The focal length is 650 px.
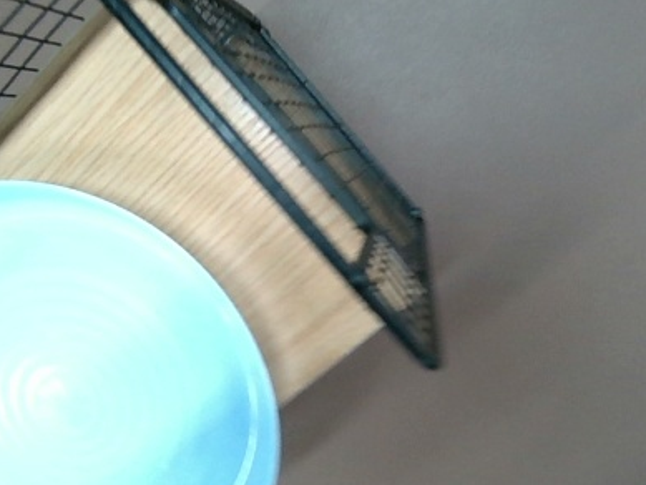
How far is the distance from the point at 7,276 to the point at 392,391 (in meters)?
0.246

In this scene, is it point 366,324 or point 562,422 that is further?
point 562,422

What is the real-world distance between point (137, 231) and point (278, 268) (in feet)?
0.172

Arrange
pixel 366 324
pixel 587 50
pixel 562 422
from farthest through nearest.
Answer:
pixel 562 422 > pixel 587 50 > pixel 366 324

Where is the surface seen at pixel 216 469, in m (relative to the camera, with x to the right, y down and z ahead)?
(-0.043, 0.092, 0.256)

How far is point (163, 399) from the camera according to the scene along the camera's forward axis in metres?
0.255

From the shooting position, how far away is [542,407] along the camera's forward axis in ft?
1.311

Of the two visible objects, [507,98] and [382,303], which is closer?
[382,303]

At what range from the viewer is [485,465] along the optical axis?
412mm

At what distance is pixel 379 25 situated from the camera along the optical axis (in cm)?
37.5

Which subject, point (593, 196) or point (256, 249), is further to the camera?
point (593, 196)

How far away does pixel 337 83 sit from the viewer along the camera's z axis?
383mm

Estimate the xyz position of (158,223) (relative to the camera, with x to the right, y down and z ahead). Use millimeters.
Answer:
(-61, -7, 243)

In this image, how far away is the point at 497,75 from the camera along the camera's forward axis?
1.214ft

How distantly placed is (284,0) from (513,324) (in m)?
0.236

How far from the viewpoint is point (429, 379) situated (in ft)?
1.335

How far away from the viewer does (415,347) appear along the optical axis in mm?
149

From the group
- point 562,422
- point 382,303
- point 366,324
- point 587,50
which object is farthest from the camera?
point 562,422

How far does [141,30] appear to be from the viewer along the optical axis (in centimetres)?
14.9

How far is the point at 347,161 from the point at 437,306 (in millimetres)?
116

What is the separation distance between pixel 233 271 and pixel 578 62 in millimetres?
242

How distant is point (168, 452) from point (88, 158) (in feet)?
0.393

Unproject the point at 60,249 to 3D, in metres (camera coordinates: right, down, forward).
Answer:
(-0.099, 0.003, 0.246)
